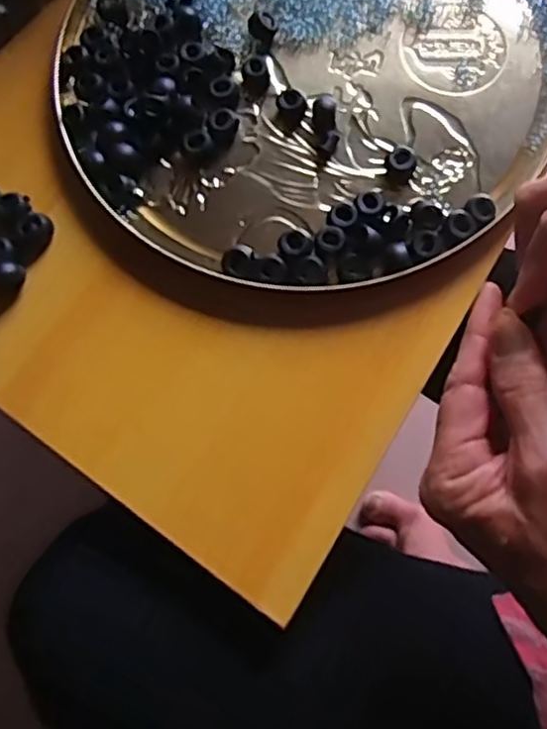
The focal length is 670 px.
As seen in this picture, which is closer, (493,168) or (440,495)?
(440,495)

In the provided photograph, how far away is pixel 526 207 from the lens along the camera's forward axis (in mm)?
265

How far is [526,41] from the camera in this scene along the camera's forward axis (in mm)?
347

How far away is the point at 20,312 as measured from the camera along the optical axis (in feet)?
1.211

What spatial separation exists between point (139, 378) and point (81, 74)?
17.5 centimetres

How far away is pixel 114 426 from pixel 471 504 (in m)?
0.169

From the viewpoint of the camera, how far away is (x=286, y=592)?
341 mm

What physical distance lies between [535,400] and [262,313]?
0.145 m

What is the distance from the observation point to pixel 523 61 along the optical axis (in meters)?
0.346

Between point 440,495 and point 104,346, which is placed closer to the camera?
point 440,495

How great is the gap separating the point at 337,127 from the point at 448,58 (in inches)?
3.23

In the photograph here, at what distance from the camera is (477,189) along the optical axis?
34.2cm

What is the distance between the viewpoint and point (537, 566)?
0.261m

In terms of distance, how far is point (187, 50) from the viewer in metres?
0.367

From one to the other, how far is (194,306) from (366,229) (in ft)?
0.311

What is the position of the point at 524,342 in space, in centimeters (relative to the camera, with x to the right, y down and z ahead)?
(10.3, -0.9, 27.0)

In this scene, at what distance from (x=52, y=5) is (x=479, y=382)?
338 mm

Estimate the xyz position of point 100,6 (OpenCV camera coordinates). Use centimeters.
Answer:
(-10.6, -21.5, 38.2)

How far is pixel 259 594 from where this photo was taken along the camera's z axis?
34.0cm

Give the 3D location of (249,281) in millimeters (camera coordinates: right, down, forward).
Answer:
(-11, -43, 341)
